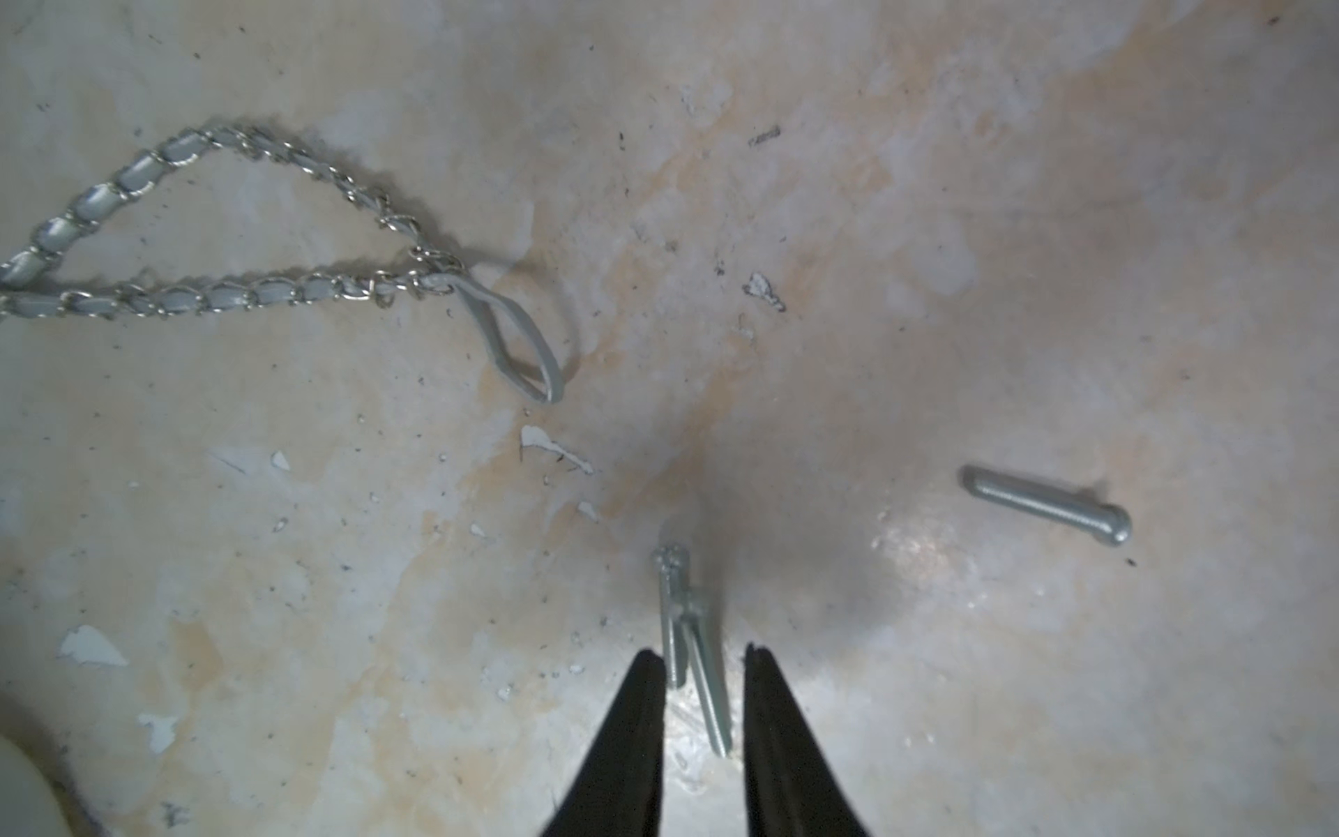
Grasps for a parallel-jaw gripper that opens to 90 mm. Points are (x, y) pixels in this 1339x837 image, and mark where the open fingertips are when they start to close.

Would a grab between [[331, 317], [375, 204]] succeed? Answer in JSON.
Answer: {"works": false, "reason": "slips"}

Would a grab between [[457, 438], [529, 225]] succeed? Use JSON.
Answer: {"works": true}

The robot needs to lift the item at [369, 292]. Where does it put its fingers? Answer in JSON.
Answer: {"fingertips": [[437, 362], [490, 223]]}

